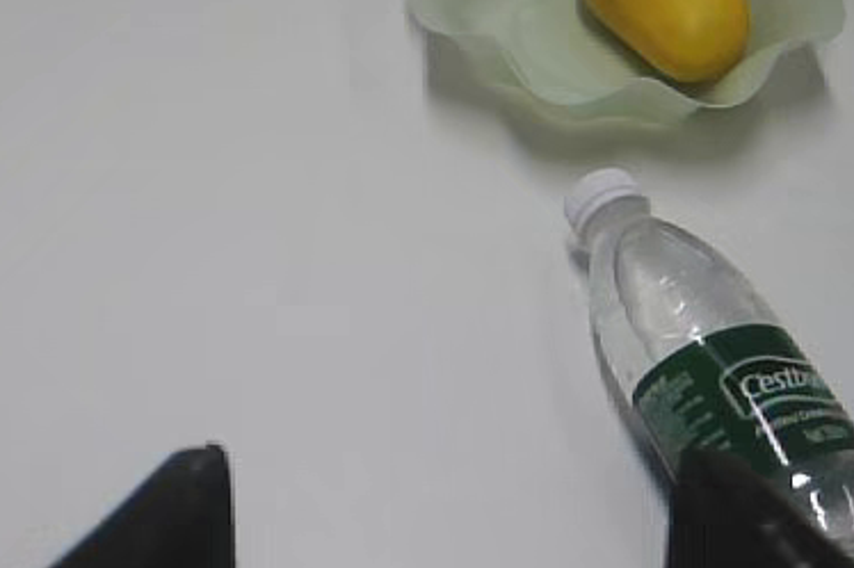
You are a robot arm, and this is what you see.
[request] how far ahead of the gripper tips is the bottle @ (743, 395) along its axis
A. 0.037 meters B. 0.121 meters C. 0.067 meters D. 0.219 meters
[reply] D
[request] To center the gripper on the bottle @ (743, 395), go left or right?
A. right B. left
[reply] A
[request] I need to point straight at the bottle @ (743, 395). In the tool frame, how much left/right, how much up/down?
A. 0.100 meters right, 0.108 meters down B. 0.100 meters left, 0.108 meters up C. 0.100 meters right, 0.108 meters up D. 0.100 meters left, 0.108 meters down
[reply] A
